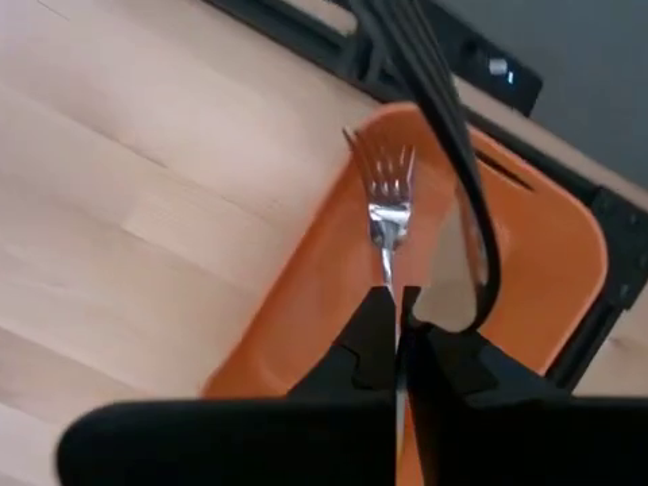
<question>distance from camera to point (272, 186) in m? A rough figure will do.</question>
<answer>0.28</answer>
<question>depth from camera for point (184, 31)
In m, please. A rough figure will do.</question>
<answer>0.27</answer>
<question>For the log: distance between point (261, 132) and point (99, 235) in m? A rough figure will do.</question>
<answer>0.12</answer>
<question>Looking at this photo, what's the depth of point (444, 188) in m? A rough figure will do.</question>
<answer>0.28</answer>
